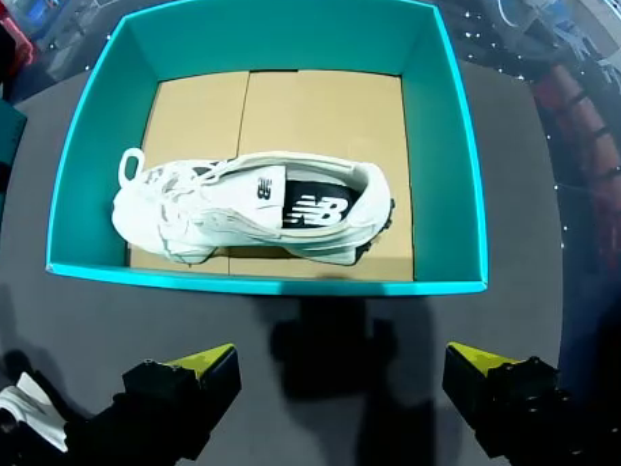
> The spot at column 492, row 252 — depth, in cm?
32.6
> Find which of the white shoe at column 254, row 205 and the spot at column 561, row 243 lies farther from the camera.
spot at column 561, row 243
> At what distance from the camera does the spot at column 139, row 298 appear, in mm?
309
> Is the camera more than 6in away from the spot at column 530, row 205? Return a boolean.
true
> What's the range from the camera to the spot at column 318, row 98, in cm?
34.6
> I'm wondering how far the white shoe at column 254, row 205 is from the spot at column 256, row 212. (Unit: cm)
0.6
